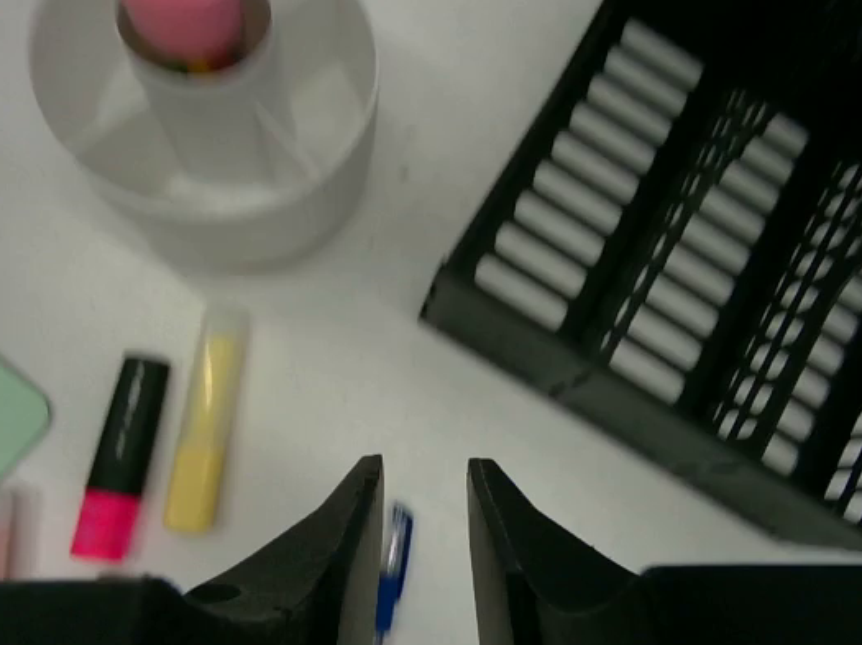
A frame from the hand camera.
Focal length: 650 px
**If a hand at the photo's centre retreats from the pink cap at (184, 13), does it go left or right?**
right

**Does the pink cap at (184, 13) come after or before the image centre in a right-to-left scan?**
after

